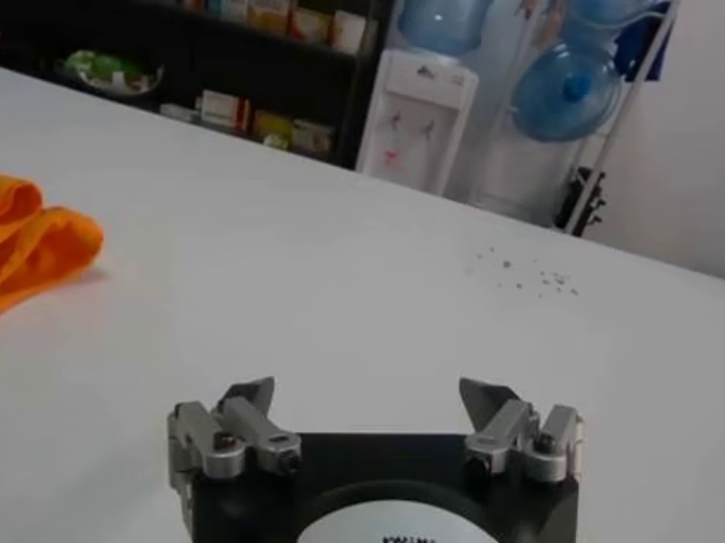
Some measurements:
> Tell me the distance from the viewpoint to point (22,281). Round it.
30 cm
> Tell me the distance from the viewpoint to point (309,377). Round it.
29 cm
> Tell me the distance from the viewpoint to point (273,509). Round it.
12 cm
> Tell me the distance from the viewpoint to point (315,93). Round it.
185 cm
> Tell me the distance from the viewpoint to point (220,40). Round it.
183 cm
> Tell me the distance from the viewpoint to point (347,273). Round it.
41 cm
